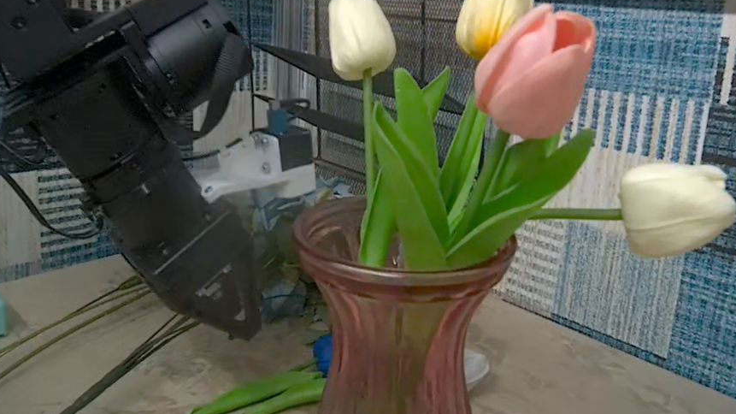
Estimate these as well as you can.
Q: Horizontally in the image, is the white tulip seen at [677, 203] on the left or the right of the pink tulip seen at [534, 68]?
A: Right
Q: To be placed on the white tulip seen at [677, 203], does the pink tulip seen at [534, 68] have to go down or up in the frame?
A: Down
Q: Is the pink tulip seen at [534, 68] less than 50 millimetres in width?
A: Yep
